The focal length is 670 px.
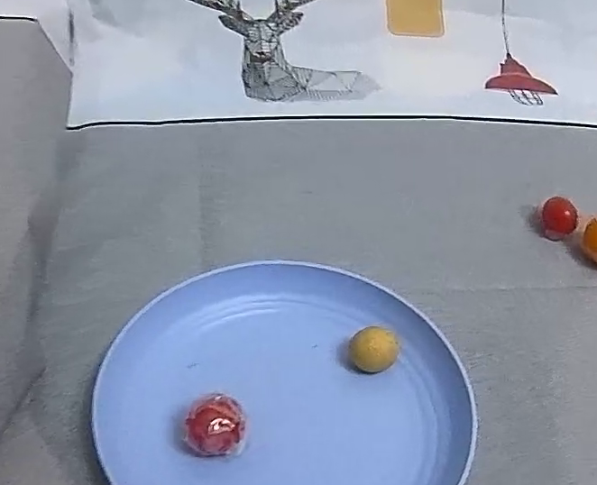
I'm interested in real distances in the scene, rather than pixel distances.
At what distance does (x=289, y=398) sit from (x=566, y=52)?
21.04 inches

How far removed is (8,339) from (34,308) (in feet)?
0.169

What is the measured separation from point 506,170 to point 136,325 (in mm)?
342

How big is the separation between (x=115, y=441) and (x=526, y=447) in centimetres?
22.6

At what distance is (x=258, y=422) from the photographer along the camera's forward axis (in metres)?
0.349

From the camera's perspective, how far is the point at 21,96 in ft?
1.294

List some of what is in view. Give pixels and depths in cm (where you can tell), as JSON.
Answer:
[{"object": "yellow-green fruit", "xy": [372, 350], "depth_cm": 37.1}, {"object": "red tomato", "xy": [559, 215], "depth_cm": 48.6}, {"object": "wrapped red fruit", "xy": [215, 426], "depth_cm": 31.9}, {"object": "printed deer-pattern band", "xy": [300, 23]}]

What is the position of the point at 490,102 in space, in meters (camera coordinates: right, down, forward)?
(0.187, -0.141, 0.629)

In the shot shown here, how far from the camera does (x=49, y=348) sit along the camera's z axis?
0.380m

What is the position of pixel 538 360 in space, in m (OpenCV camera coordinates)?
(0.153, 0.068, 0.400)

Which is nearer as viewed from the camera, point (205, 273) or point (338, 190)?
point (205, 273)

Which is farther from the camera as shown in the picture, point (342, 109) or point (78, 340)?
point (342, 109)

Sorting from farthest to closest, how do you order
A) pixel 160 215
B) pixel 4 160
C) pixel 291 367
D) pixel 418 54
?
1. pixel 418 54
2. pixel 160 215
3. pixel 291 367
4. pixel 4 160

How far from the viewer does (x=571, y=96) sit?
0.655 meters

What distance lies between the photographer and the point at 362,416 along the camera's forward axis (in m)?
0.356

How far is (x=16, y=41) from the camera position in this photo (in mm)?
425

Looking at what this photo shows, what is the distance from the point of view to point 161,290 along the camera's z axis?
1.385ft

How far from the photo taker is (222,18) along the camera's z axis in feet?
2.118
